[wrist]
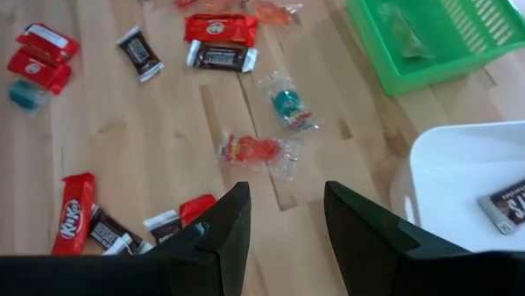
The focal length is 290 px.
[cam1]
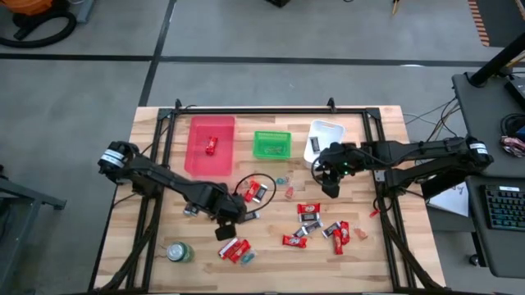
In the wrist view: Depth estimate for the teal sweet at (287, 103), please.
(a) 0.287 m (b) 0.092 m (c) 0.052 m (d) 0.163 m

(a)

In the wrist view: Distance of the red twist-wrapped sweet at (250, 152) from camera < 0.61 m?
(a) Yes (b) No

(a)

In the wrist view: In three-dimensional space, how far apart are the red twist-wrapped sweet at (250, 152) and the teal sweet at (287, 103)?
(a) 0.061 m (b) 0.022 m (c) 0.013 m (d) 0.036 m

(a)

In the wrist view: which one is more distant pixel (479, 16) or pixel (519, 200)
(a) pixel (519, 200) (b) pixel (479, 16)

(b)

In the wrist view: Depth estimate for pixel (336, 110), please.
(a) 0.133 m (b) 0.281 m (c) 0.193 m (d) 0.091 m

(b)

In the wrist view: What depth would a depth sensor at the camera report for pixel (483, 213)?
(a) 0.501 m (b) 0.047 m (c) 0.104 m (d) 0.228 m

(d)

